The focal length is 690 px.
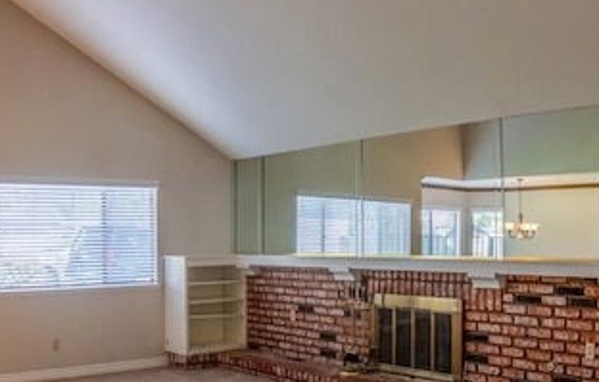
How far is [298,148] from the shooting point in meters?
7.26

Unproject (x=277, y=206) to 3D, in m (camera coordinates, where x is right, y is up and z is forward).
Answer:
(-0.25, -0.18, 7.68)

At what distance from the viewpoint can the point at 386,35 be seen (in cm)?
514

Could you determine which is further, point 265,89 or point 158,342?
point 158,342

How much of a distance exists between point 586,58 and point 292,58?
2.22m

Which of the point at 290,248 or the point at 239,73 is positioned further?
the point at 290,248

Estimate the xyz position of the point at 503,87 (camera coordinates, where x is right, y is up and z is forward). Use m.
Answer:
(1.48, 0.74, 5.25)

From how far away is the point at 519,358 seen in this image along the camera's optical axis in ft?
18.1

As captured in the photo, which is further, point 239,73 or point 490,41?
point 239,73

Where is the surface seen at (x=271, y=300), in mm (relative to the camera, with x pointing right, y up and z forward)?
(-323, -1246, 7770)

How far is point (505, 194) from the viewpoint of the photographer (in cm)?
557

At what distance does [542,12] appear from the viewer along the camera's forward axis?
445cm

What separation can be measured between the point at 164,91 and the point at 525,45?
12.4ft

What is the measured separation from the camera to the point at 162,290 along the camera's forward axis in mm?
7588

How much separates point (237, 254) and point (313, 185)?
56.0 inches

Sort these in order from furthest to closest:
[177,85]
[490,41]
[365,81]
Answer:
[177,85], [365,81], [490,41]

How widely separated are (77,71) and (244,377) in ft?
11.8

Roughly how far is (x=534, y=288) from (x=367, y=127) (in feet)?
6.68

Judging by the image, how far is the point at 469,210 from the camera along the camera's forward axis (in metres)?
5.77

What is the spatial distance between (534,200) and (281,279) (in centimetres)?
313

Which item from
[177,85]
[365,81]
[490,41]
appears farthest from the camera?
[177,85]

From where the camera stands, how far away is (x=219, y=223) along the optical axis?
26.6 ft

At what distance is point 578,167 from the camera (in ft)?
17.1
